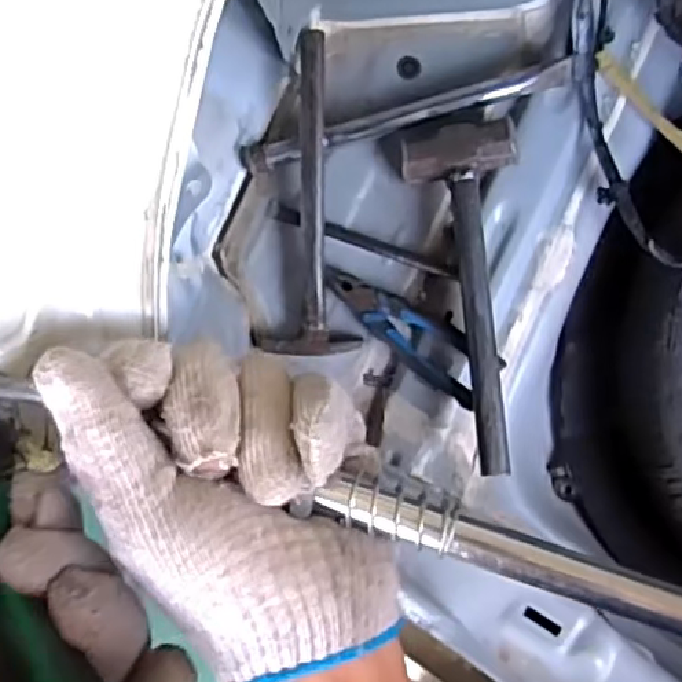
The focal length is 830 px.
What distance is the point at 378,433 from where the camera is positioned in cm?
78.2

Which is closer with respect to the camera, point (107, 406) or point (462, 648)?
point (107, 406)

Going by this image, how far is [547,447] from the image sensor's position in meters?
0.85

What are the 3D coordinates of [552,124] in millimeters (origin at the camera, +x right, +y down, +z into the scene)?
(200, -204, 788)

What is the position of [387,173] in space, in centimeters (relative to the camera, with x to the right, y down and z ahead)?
(4.6, -16.2, 81.5)

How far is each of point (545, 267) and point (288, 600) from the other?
589mm

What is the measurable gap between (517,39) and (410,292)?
0.850 feet

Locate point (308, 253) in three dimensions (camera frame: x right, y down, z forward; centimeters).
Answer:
(-3.0, -8.3, 80.0)

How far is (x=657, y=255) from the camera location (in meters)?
0.76

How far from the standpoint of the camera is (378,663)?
11.29 inches

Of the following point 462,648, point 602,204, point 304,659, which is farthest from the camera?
point 602,204

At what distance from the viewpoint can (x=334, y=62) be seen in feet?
2.71

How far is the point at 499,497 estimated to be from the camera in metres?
0.78

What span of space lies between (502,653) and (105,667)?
1.150 feet

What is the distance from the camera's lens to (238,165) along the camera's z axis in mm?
831

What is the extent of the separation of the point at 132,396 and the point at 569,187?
0.61 m

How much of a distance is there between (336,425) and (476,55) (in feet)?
2.06

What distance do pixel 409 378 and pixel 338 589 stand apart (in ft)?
1.70

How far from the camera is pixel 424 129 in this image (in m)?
0.78

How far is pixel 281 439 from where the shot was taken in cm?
27.0

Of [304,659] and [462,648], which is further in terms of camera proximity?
[462,648]

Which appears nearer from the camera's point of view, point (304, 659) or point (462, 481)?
point (304, 659)

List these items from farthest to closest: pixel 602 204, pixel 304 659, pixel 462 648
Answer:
pixel 602 204
pixel 462 648
pixel 304 659
